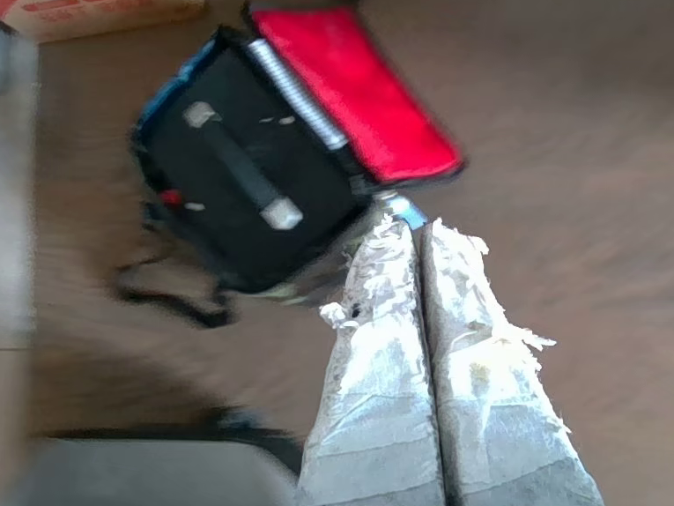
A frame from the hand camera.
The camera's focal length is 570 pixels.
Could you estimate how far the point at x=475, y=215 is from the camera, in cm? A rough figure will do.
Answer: 73 cm
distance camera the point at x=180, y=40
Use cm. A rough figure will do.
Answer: 89 cm
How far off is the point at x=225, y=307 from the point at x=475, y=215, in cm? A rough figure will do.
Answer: 34 cm
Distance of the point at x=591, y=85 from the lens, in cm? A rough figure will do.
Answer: 71 cm
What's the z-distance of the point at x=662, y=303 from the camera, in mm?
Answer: 653 mm
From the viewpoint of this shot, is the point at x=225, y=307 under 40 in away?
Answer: Yep
